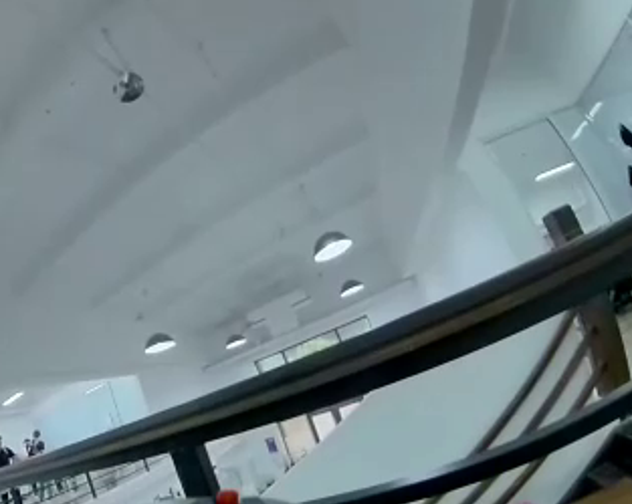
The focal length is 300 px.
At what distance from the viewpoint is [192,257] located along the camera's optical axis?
14.758 ft

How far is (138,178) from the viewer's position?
10.029 feet

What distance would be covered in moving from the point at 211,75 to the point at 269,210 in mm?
2145

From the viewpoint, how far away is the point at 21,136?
1.927 meters

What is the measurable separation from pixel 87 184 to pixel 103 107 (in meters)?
0.891

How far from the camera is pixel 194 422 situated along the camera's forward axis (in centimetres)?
40.4

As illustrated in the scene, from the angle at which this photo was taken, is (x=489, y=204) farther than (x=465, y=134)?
Yes

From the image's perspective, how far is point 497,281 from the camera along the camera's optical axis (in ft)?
1.318

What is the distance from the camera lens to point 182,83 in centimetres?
258.6

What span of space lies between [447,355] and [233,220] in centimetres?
421.9

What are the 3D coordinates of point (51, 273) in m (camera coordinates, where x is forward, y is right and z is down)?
(3.099, -3.440, 0.052)

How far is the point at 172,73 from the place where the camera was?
2.462 m

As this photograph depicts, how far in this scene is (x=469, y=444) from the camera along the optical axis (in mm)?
1415

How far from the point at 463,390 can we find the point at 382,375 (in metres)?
1.571

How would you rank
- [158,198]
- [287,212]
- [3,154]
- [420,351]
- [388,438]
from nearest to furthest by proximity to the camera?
[420,351], [388,438], [3,154], [158,198], [287,212]

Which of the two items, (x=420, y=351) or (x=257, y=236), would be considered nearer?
(x=420, y=351)

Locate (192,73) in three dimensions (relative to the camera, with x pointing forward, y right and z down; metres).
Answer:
(2.570, -0.987, -1.669)

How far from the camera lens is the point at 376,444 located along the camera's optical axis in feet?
5.117

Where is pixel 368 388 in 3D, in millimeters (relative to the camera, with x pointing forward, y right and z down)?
(390, 78, 178)

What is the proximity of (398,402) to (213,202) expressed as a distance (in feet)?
10.741

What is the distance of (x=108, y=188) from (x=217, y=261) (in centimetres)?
223.6

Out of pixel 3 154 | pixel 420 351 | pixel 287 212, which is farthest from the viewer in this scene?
pixel 287 212

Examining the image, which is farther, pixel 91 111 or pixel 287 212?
pixel 287 212
